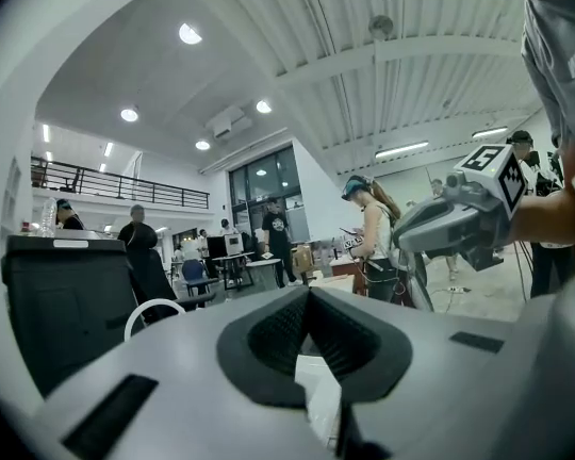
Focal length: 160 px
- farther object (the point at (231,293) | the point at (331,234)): The point at (331,234)
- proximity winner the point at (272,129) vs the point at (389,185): The point at (389,185)
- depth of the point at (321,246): 462 cm
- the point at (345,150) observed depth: 287 cm
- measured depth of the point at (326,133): 240 cm
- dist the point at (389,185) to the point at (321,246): 274 cm
